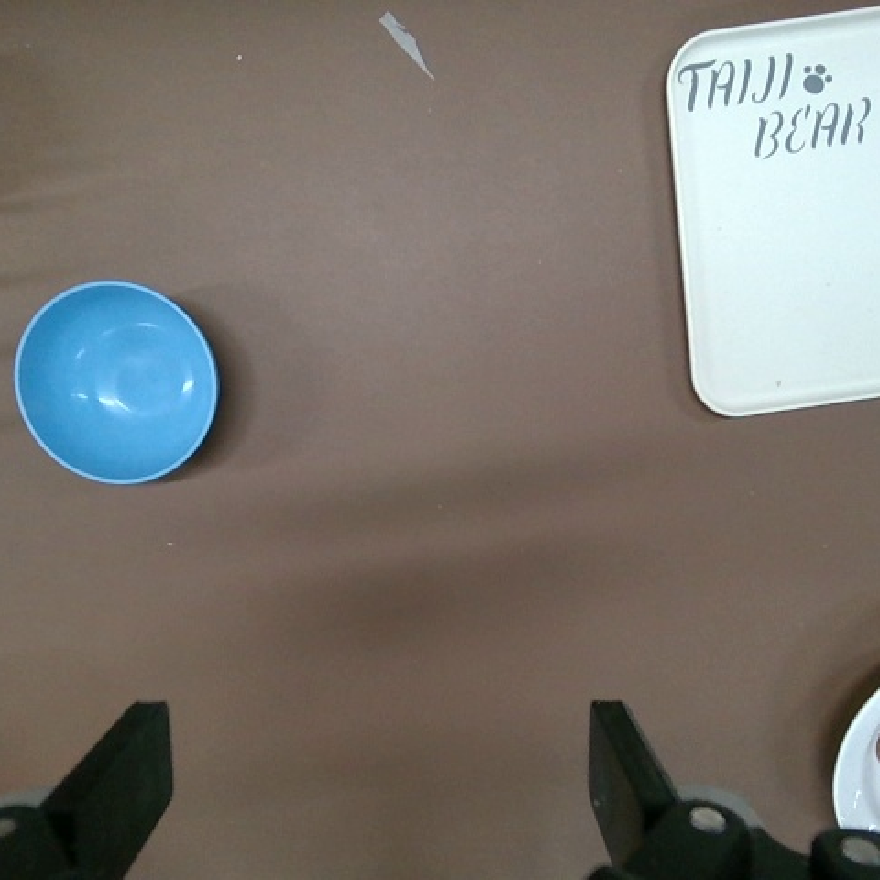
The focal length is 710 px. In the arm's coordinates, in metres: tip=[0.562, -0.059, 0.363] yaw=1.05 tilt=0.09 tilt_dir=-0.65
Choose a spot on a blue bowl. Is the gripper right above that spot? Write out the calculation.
Blue bowl: pixel (114, 365)
Where the gripper would land: (419, 444)
Gap right in the picture: about -0.217 m
Gap up in the picture: about 0.062 m
Picture right, in the arm's axes = (cos(yaw), sin(yaw)) = (cos(1.05), sin(1.05)) = (0.498, 0.867)
Picture up, in the arm's axes = (-sin(yaw), cos(yaw)) = (-0.867, 0.498)
Move = gap right * picture right + gap up * picture up = -0.217 * (0.498, 0.867) + 0.062 * (-0.867, 0.498) = (-0.162, -0.157) m
Goal = tip + move = (0.562, -0.059) + (-0.162, -0.157) = (0.400, -0.216) m
Length of the move = sqrt((-0.162)^2 + (-0.157)^2) = 0.226 m
Lined up (within 0.02 m)? 0.226 >= 0.02, so no
